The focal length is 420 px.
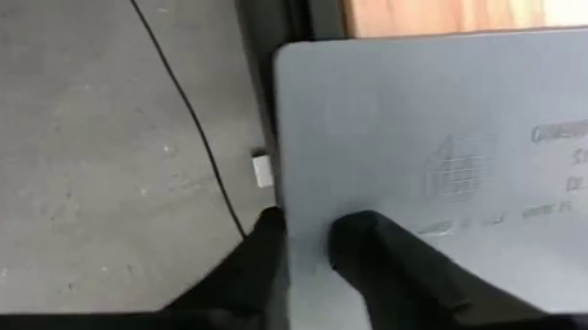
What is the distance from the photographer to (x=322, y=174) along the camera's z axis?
101mm

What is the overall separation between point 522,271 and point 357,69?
0.081 m

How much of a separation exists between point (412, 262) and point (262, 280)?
0.027 m

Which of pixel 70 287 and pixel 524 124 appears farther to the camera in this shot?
pixel 70 287

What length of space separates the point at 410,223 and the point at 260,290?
0.188 ft

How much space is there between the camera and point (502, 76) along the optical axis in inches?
4.14

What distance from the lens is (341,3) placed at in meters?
0.094

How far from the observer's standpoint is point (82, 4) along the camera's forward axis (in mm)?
682

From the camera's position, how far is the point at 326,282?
0.355ft

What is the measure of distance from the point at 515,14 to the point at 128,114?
2.450 ft

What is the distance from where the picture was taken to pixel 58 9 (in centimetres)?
67.6

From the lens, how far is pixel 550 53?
106mm

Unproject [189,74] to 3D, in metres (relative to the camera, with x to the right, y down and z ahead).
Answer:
(-0.191, -0.165, 0.759)

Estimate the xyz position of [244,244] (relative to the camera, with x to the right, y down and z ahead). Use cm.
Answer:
(-1.0, 1.6, 8.2)

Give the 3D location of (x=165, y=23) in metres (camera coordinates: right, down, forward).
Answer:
(-0.226, -0.248, 0.724)

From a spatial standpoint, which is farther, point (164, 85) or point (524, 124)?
point (164, 85)

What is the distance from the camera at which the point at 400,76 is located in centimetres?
10.0

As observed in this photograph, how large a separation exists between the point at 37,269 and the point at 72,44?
1.464 ft

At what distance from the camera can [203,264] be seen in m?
0.902

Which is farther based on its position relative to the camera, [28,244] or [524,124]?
[28,244]

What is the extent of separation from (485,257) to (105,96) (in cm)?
74.6
